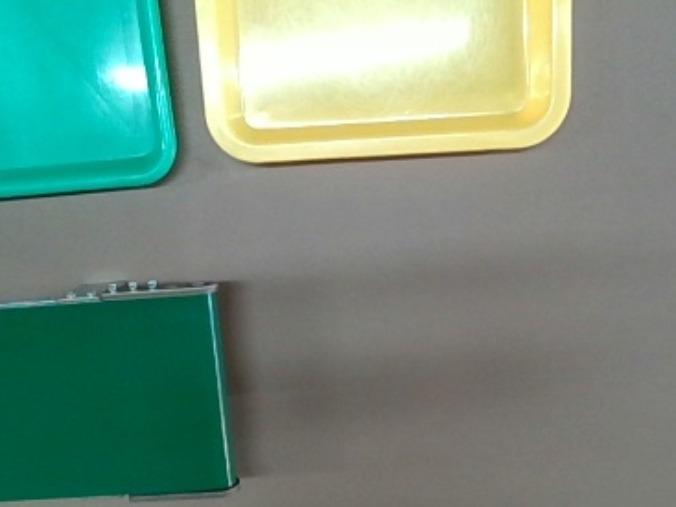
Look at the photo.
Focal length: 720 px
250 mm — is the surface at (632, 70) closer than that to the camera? No
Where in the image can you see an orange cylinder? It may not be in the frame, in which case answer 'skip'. skip
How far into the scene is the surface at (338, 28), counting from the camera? From the lens, the surface at (338, 28) is about 543 mm away.
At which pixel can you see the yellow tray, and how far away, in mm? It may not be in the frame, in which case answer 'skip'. (378, 0), 539 mm
